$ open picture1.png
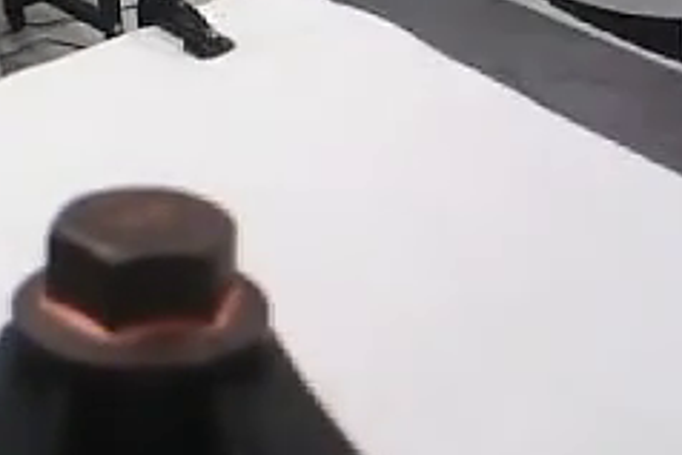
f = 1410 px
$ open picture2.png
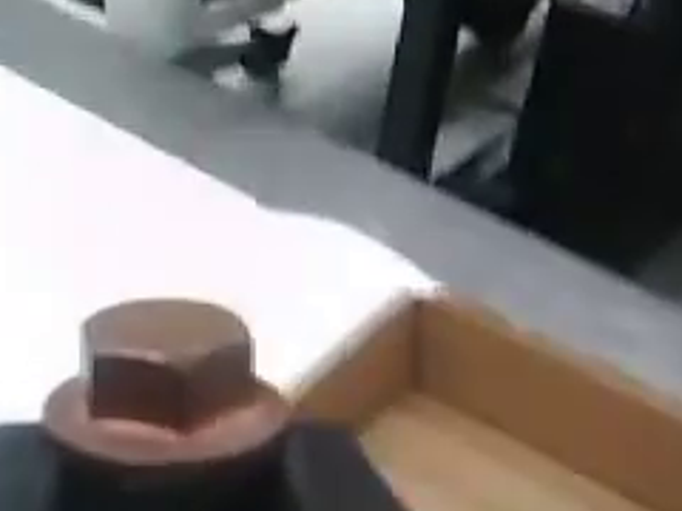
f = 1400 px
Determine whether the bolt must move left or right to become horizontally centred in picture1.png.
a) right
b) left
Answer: a
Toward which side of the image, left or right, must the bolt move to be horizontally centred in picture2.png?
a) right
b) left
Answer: a
